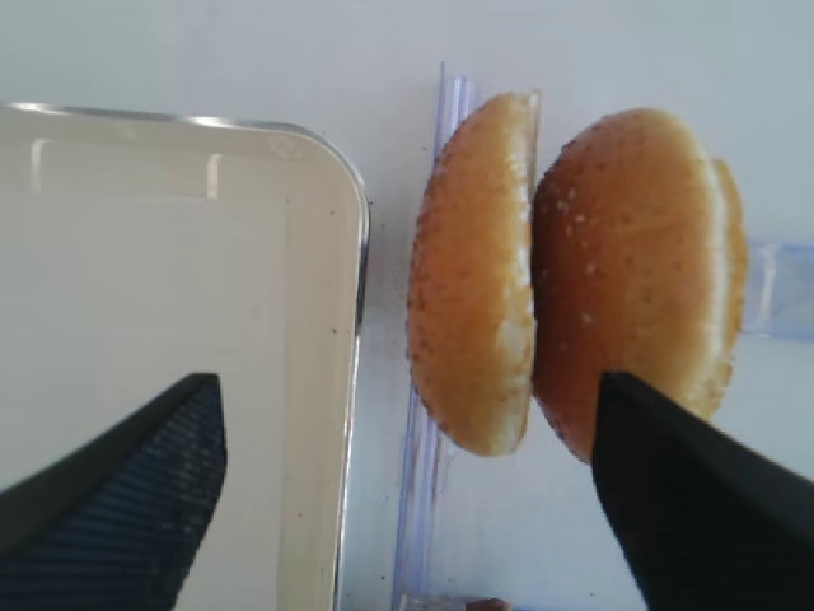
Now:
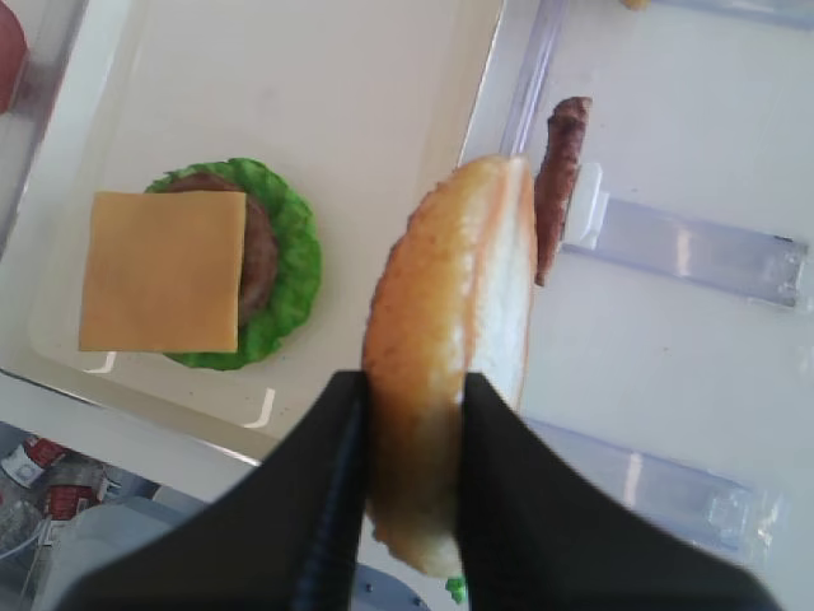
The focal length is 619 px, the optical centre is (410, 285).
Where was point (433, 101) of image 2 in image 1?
[277, 499]
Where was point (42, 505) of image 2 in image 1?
out of view
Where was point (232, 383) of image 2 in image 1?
out of view
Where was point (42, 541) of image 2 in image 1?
out of view
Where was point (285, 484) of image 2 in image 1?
on the gripper
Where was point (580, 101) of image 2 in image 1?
out of view
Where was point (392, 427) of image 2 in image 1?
moved
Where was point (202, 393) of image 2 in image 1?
out of view
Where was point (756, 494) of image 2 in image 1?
out of view
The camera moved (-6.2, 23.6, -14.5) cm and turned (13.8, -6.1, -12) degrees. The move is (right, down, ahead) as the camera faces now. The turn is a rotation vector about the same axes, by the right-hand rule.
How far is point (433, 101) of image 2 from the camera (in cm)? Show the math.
Match in image 1: (277, 499)
Lens distortion: small
With the camera's turn undone = (277, 499) rotated by (-13.8, 6.1, 12) degrees = (271, 646)
Parallax in y = 646 - 101 = 545 px
Pixels from centre = 646 - 285 = 361 px
Depth = (focal length * move down - pixels from centre * move ahead) / parallax = (619 * 23.6 - 361 * (-14.5)) / 545 = (14608.4 - (-5234.5)) / 545 = 19842.9 / 545 = 36.4 cm
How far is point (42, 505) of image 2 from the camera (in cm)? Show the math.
Match in image 1: out of view, so can't triangulate
Depth by eye ≈ 104.1 cm
